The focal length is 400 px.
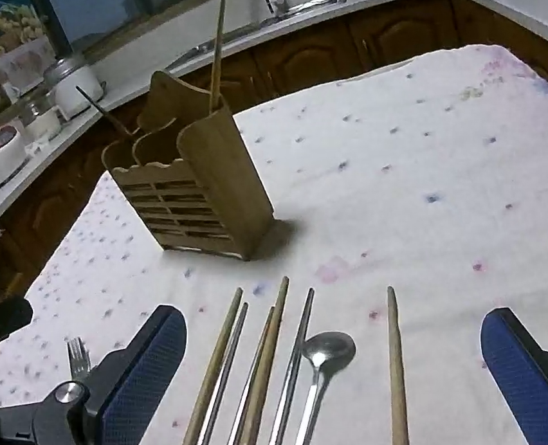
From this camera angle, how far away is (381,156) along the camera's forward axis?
42.4 centimetres

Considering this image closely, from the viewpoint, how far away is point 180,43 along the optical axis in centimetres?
187.4

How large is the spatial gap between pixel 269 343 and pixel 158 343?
204mm

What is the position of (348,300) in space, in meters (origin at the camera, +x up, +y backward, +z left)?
(-0.059, -0.290, -0.055)

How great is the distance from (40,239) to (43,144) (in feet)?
1.834

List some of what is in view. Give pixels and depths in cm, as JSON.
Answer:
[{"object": "steel spoon", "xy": [330, 349], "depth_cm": 26.2}]

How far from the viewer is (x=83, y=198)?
140.3 cm

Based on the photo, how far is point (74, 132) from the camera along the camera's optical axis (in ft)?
4.578

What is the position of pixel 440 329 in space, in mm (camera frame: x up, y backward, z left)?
(-71, -234, -106)

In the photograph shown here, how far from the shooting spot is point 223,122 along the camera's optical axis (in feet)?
1.154

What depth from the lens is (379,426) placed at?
0.203 metres

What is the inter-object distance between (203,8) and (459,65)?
1615 millimetres

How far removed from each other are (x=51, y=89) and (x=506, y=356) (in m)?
2.130

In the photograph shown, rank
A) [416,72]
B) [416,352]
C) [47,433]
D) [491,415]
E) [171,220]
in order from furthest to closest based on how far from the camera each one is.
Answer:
[416,72]
[171,220]
[416,352]
[491,415]
[47,433]

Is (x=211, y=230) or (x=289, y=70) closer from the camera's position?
(x=211, y=230)

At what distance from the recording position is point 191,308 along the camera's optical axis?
1.184ft

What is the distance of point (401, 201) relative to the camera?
0.350 metres

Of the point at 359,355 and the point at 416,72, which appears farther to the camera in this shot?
the point at 416,72
